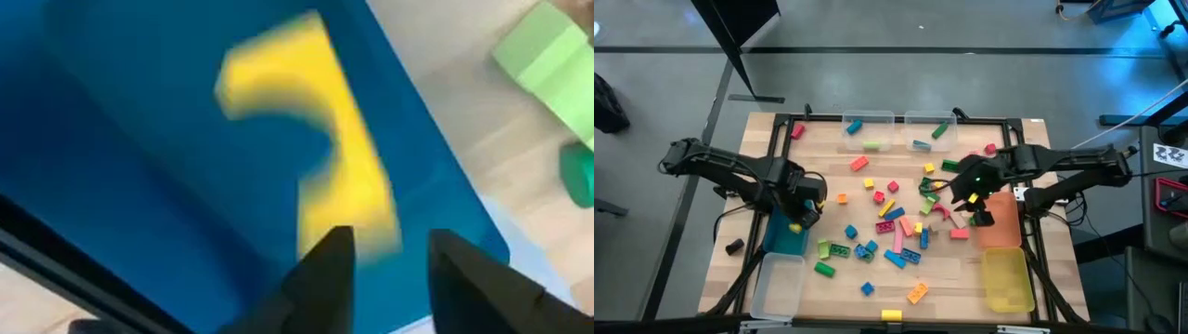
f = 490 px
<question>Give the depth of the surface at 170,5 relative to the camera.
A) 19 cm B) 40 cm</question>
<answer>A)</answer>
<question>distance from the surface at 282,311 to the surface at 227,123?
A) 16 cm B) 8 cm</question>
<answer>A)</answer>
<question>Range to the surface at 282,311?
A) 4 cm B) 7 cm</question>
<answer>B)</answer>
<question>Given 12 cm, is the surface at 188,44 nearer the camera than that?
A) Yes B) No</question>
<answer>B)</answer>
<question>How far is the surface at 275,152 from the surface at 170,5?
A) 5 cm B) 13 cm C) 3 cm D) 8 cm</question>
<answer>D)</answer>
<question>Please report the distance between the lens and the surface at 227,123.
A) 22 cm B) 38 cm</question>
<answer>A)</answer>
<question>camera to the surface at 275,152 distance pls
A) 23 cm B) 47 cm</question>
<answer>A)</answer>
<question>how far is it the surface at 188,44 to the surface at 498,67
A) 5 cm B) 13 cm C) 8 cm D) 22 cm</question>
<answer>B)</answer>
